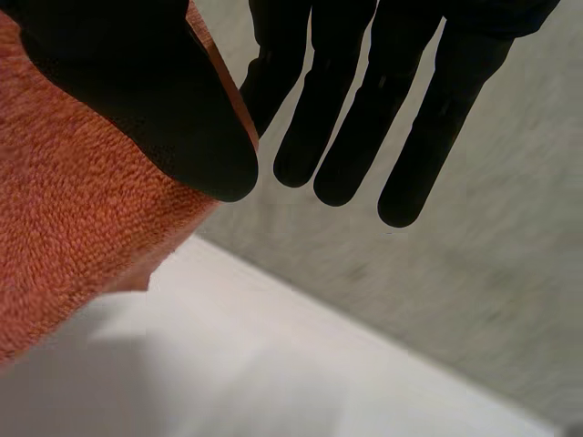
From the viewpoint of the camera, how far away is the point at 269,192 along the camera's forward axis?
0.610 m

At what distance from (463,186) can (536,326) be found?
22.0 cm

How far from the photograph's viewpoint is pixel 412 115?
529 mm

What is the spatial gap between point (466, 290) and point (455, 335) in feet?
0.231

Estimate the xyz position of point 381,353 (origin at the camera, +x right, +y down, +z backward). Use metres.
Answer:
(0.131, 0.195, -0.505)

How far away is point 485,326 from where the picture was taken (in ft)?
1.699

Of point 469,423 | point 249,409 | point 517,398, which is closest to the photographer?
point 249,409

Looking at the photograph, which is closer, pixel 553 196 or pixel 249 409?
pixel 249 409

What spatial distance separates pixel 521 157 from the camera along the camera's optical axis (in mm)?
488

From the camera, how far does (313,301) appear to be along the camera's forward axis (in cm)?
58.4

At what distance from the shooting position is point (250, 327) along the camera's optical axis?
16.86 inches

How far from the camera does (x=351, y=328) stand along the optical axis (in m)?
0.546

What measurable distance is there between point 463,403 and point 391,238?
0.238 meters

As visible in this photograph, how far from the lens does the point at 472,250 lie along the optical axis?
1.692ft

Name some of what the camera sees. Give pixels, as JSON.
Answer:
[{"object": "cloth", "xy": [82, 209]}]

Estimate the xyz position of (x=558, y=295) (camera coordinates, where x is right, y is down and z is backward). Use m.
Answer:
(0.370, 0.109, -0.485)

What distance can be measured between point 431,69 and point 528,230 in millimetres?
265

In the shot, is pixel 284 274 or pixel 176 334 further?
pixel 284 274
